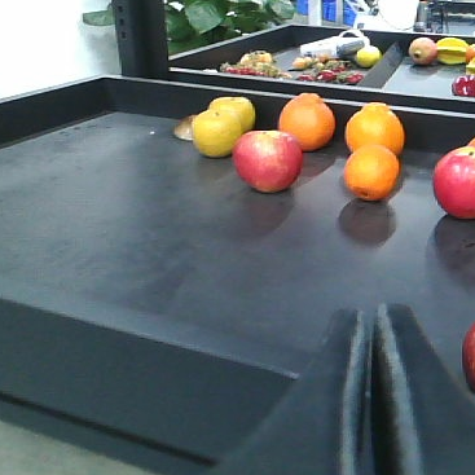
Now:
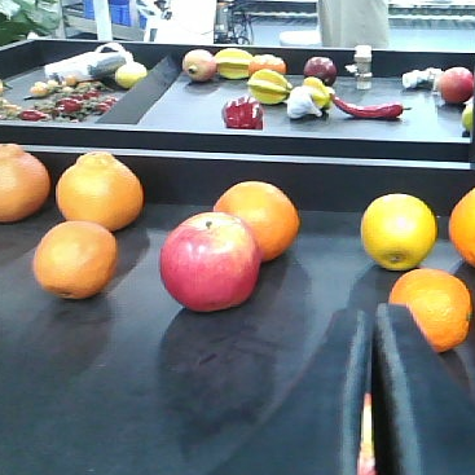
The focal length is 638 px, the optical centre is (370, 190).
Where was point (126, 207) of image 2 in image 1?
[393, 146]
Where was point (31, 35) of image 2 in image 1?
[270, 23]
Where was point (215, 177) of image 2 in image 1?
[454, 133]
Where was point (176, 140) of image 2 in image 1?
[423, 103]
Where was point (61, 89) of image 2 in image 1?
[315, 65]
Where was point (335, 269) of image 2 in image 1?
out of view
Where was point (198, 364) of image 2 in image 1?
[463, 247]
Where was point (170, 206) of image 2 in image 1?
[418, 152]
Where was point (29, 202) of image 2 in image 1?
[322, 137]
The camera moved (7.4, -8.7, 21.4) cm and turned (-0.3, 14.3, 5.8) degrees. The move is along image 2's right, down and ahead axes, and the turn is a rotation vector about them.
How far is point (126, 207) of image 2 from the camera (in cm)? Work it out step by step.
In image 1: (393, 146)
Lens distortion: small
With the camera's turn undone = (393, 146) rotated by (0.3, -14.3, -5.8) degrees = (227, 148)
Parallax in x = 227 - 126 = 101 px
Pixels from centre = 227 - 370 = -143 px
Depth = (focal length * move right - pixels from centre * move ahead) / parallax = (638 * 7.4 - (-143) * 21.4) / 101 = (4721.2 - (-3060.2)) / 101 = 7781.4 / 101 = 77.0 cm
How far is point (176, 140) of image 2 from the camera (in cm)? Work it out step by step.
In image 1: (423, 103)
Lens distortion: small
With the camera's turn undone = (423, 103) rotated by (0.3, -14.3, -5.8) degrees = (253, 102)
Parallax in x = 253 - 176 = 77 px
Pixels from centre = 253 - 370 = -117 px
Depth = (focal length * move right - pixels from centre * move ahead) / parallax = (638 * 7.4 - (-117) * 21.4) / 77 = (4721.2 - (-2503.8)) / 77 = 7225 / 77 = 93.8 cm
